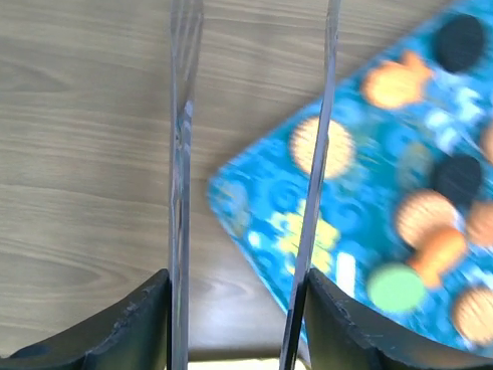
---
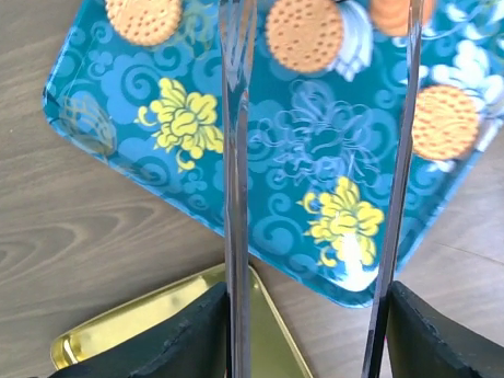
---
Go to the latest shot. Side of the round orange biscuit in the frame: right.
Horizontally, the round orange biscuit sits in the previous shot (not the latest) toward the right.
